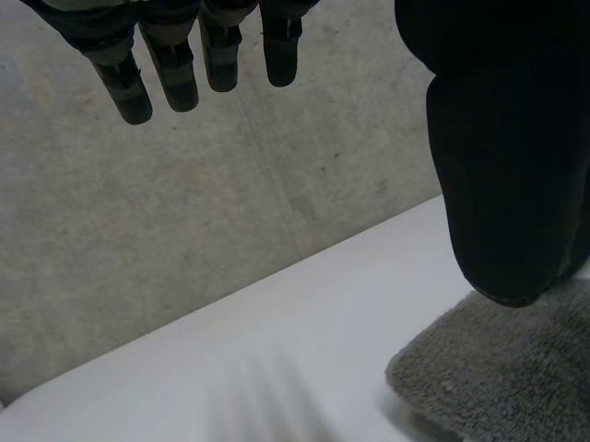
[request] What's the distance from my viewpoint to the grey wall at (x=230, y=184) (cm)?
[reply] 67.1 cm.
[request] How far is the grey wall at (x=230, y=184) from the point at (x=17, y=393) (cm)?
[reply] 49.9 cm.
[request] Would you say the point at (x=49, y=68) sits under 140 cm away from the camera? Reply YES or NO.
[reply] YES.
[request] What's the spatial distance between the point at (x=73, y=80) and the point at (x=233, y=202) (cm)?
[reply] 32.3 cm.
